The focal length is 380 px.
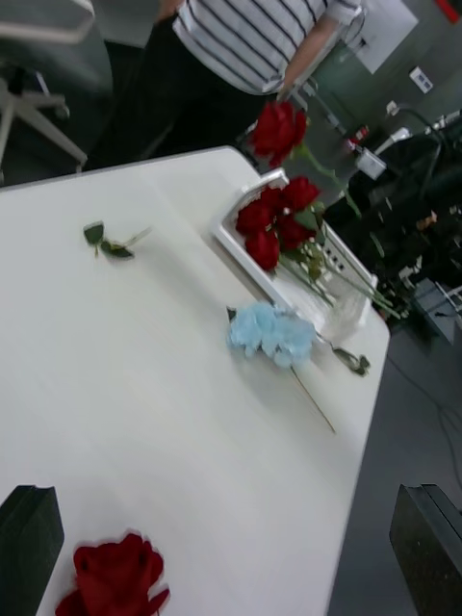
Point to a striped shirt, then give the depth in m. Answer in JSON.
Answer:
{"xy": [260, 38], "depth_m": 1.077}

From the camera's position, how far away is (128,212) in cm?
67.0

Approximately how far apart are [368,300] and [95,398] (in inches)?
24.33

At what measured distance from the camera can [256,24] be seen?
104.8 centimetres

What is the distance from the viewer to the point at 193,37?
3.530 ft

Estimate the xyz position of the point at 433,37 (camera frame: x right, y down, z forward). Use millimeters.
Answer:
(2309, -3064, 4211)

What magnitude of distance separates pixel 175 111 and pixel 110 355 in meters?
1.049

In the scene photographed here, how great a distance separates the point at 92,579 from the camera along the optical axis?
313 mm

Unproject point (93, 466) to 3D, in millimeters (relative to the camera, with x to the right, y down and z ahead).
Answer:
(-149, 175, 415)

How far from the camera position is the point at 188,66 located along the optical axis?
113.0 cm

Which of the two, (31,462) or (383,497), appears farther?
(383,497)

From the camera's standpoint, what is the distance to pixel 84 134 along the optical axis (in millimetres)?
1895

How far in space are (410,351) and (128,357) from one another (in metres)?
3.037

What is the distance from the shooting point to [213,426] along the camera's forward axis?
0.544 m

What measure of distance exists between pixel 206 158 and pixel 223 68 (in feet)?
1.251

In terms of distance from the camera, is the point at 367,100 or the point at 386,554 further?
the point at 367,100

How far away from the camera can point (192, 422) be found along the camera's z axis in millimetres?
526

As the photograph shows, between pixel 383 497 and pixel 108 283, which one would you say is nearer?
pixel 108 283
